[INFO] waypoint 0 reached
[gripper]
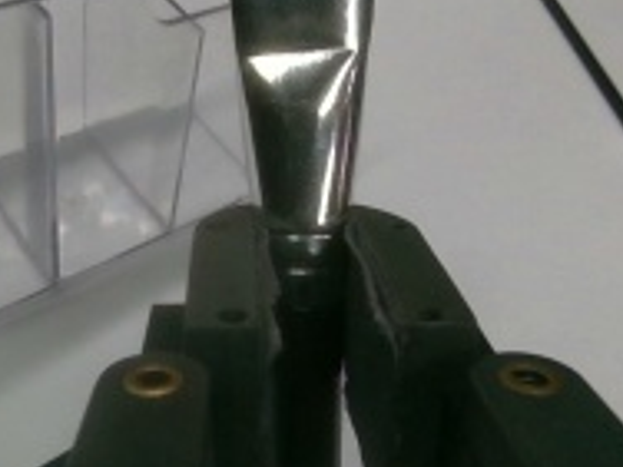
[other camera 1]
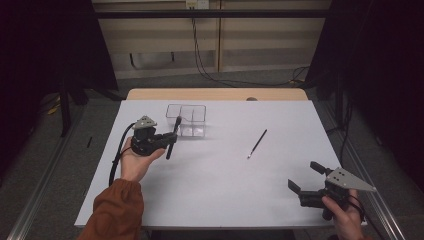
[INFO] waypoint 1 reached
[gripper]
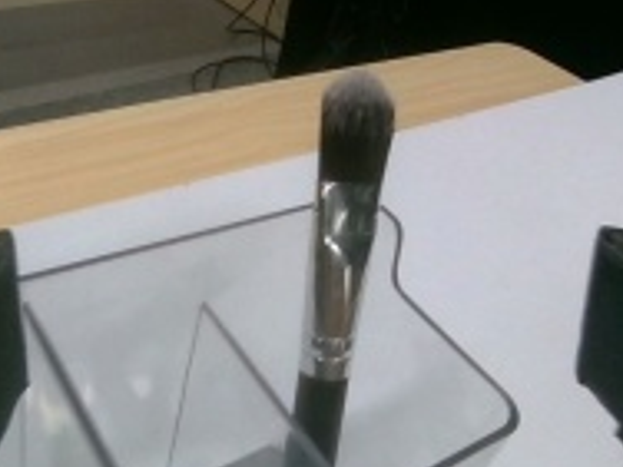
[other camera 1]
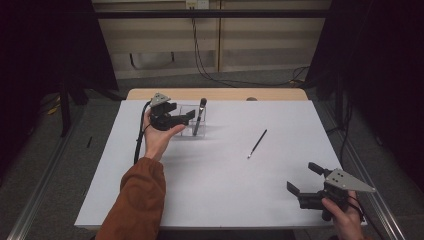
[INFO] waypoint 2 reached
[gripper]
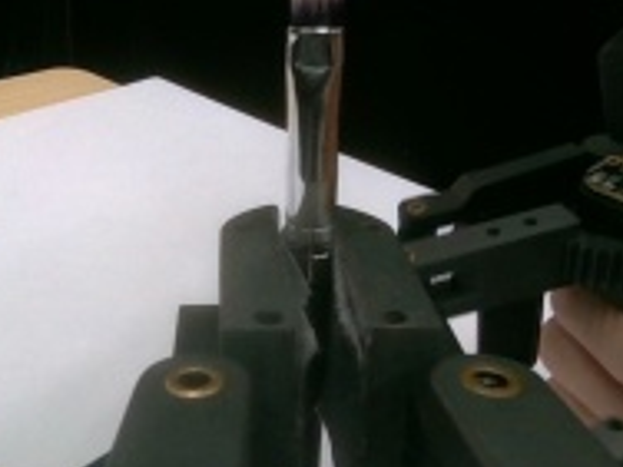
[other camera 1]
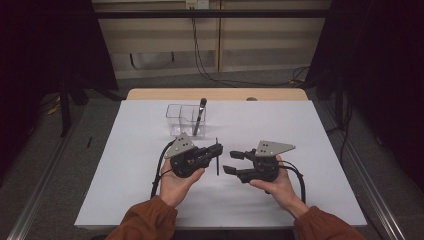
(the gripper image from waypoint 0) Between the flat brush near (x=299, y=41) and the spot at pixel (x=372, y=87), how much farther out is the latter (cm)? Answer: Just about 23.1cm.
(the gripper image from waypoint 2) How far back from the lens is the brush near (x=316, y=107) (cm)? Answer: Approximately 9.1cm.
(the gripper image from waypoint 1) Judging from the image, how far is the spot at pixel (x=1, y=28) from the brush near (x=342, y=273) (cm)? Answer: Straight line: 186.5cm.
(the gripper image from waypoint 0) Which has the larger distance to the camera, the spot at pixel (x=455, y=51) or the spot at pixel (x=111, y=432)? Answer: The spot at pixel (x=455, y=51) is more distant.
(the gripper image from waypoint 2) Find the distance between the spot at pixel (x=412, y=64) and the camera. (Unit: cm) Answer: I'd say 113.3cm.
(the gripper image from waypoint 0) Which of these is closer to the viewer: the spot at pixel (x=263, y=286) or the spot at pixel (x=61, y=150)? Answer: The spot at pixel (x=263, y=286) is the nearer one.
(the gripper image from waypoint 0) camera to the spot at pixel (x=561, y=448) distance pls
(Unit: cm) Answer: I'd estimate 6.4cm.
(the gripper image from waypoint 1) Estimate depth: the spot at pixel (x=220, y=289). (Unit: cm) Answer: Approximately 15.9cm.
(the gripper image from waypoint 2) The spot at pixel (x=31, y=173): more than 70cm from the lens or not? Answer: no
